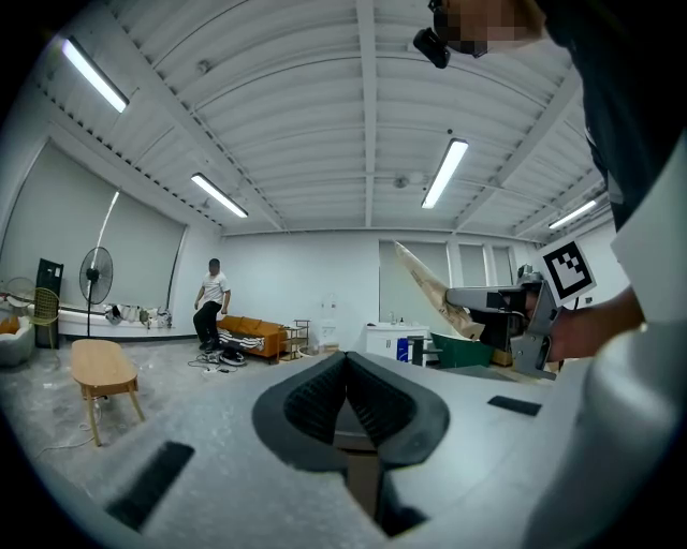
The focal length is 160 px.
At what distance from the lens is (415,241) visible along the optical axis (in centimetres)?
341.8

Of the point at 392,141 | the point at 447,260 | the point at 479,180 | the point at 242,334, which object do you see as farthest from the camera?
the point at 447,260

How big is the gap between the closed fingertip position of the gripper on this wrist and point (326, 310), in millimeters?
2851

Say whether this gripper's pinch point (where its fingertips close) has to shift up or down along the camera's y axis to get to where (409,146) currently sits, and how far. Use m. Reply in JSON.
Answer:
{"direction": "up", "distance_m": 1.605}

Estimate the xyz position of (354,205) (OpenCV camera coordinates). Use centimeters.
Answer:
(21.2, -129.6, 295.8)

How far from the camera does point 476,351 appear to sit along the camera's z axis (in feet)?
6.918

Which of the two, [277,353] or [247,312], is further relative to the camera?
[247,312]

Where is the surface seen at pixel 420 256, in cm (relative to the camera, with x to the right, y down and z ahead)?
(168.5, -35.5, 336.3)

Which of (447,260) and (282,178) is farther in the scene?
(447,260)

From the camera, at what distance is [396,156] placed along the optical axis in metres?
1.780

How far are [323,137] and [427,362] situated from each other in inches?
157.76

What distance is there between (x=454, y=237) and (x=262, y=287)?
15.260ft

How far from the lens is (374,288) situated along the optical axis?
3272 mm

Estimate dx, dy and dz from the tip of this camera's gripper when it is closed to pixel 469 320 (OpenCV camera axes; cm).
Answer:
(17.3, 1.5, 8.4)

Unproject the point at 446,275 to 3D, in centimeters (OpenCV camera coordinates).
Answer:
(225.9, 4.8, 323.4)

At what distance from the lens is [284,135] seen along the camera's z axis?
1.523m

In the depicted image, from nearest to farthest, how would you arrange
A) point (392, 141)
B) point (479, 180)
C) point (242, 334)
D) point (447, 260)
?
point (392, 141)
point (479, 180)
point (242, 334)
point (447, 260)

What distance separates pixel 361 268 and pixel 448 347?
2.252 meters

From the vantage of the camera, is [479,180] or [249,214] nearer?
[479,180]

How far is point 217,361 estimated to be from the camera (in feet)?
6.702

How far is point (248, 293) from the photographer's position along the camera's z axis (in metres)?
3.541

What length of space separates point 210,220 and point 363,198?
3918mm

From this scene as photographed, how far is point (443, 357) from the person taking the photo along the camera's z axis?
2.486 meters

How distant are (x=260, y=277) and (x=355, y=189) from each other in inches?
112.76

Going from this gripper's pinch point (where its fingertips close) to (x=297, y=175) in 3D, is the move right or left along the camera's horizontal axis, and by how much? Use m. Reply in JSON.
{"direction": "left", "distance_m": 0.704}

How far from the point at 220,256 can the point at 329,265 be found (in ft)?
10.260

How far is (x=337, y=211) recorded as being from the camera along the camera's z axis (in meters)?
3.192
